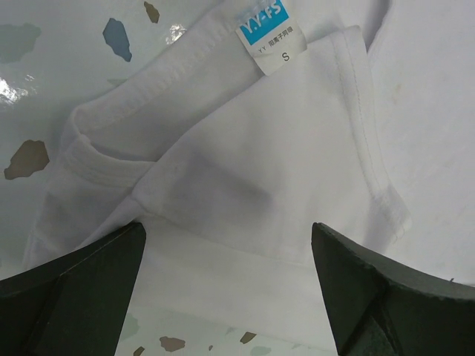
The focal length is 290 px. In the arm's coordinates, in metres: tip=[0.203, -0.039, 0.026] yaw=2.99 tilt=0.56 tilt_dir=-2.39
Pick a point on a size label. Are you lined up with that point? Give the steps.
Size label: pixel (269, 33)
Going straight down, the gripper lands at: (215, 211)
Error right in the image ≈ 0.028 m
Error up in the image ≈ 0.091 m
Image right, in the arm's axes = (cos(yaw), sin(yaw)) = (cos(2.99), sin(2.99)) = (-0.989, 0.151)
Image up, in the arm's axes = (-sin(yaw), cos(yaw)) = (-0.151, -0.989)
Move = error right × image right + error up × image up = 0.028 × (-0.989, 0.151) + 0.091 × (-0.151, -0.989) = (-0.041, -0.086) m
Target = tip + move = (0.203, -0.039) + (-0.041, -0.086) = (0.162, -0.125) m
Distance to move = √((-0.041)² + (-0.086)²) = 0.095 m
Lined up (within 0.02 m)? 0.095 ≥ 0.02, so no
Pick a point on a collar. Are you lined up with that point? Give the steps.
Collar: pixel (96, 167)
Going straight down, the gripper lands at: (215, 211)
Error right in the image ≈ -0.056 m
Error up in the image ≈ 0.034 m
Image right, in the arm's axes = (cos(yaw), sin(yaw)) = (cos(2.99), sin(2.99)) = (-0.989, 0.151)
Image up, in the arm's axes = (-sin(yaw), cos(yaw)) = (-0.151, -0.989)
Move = error right × image right + error up × image up = -0.056 × (-0.989, 0.151) + 0.034 × (-0.151, -0.989) = (0.050, -0.042) m
Target = tip + move = (0.203, -0.039) + (0.050, -0.042) = (0.253, -0.081) m
Distance to move = √(0.050² + (-0.042)²) = 0.065 m
Lined up (within 0.02 m)? 0.065 ≥ 0.02, so no
